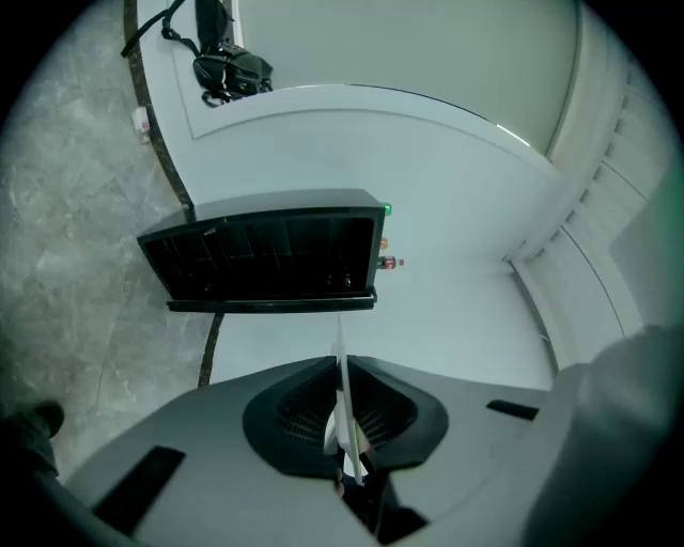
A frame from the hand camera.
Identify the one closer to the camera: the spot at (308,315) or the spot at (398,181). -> the spot at (398,181)
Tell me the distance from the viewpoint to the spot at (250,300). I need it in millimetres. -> 624mm
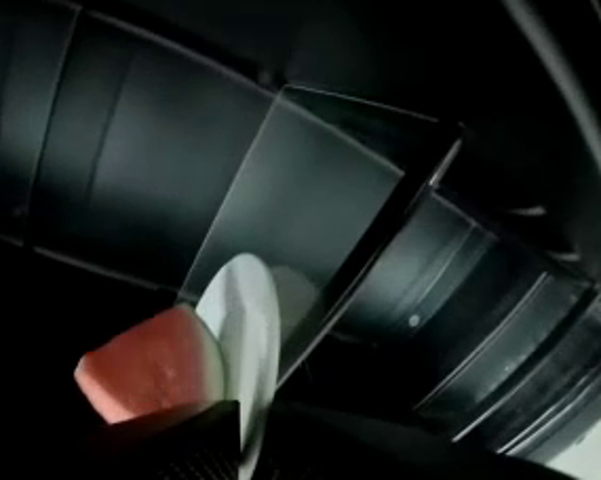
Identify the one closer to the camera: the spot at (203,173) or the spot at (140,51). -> the spot at (140,51)
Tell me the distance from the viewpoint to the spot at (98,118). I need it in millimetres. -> 262mm
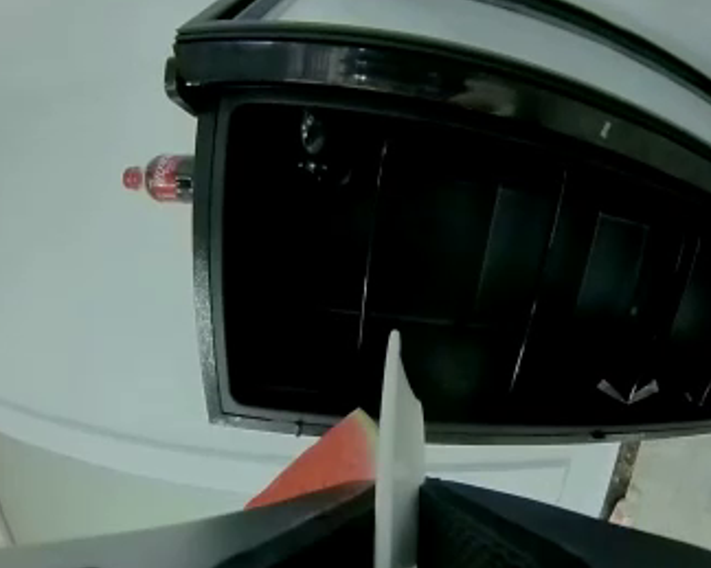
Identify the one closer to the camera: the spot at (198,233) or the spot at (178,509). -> the spot at (198,233)
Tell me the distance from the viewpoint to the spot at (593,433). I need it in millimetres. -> 348mm
